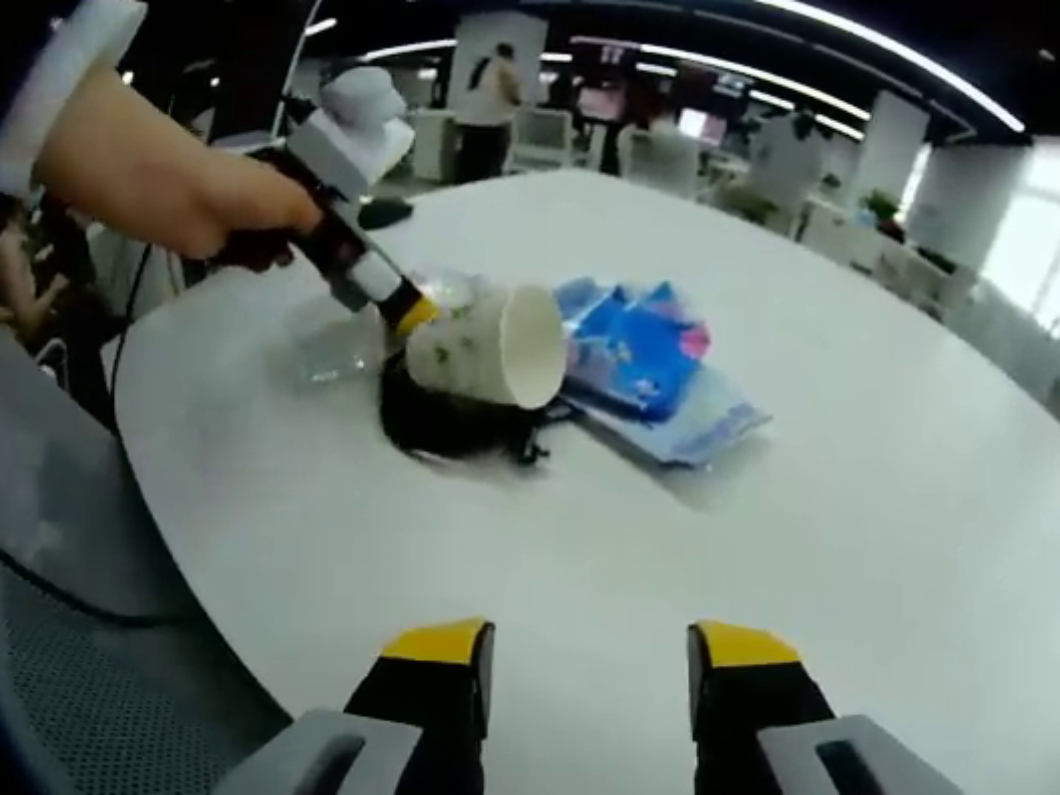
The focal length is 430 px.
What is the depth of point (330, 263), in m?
0.208
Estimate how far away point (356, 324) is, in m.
0.329
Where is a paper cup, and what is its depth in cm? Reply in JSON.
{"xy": [494, 352], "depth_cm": 21.4}
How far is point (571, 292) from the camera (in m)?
0.365
